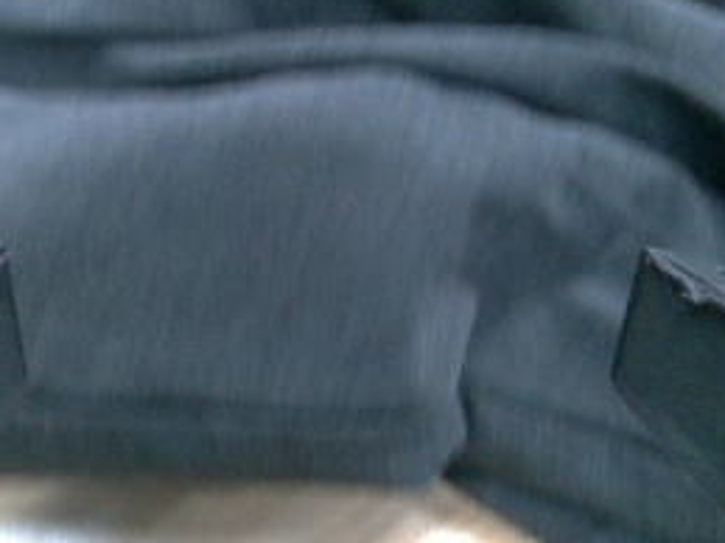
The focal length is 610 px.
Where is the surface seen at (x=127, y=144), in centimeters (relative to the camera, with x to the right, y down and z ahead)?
(-4.9, -2.6, 12.1)

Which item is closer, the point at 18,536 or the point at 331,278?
the point at 331,278

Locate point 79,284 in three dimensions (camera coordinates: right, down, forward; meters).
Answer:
(-0.051, 0.002, 0.105)

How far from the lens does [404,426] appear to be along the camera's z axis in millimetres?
132

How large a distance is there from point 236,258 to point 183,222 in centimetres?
1.3

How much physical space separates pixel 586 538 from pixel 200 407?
112 mm

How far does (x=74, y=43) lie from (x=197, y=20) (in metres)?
0.034

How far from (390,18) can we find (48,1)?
0.294 feet

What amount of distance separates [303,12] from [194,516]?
5.55 inches

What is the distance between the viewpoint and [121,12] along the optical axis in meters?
0.150

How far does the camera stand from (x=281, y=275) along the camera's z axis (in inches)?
4.89

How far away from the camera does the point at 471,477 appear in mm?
174

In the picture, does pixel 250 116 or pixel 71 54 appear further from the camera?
pixel 71 54

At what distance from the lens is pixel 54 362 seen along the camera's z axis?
102 mm

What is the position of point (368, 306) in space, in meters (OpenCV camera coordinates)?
(0.001, 0.007, 0.128)

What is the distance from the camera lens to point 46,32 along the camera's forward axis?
15.0 centimetres

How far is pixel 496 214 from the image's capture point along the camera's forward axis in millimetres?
139

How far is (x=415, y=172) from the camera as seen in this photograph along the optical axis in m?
0.133

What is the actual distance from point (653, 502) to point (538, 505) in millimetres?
28

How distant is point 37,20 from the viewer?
0.489ft

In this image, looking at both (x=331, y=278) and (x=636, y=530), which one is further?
(x=636, y=530)
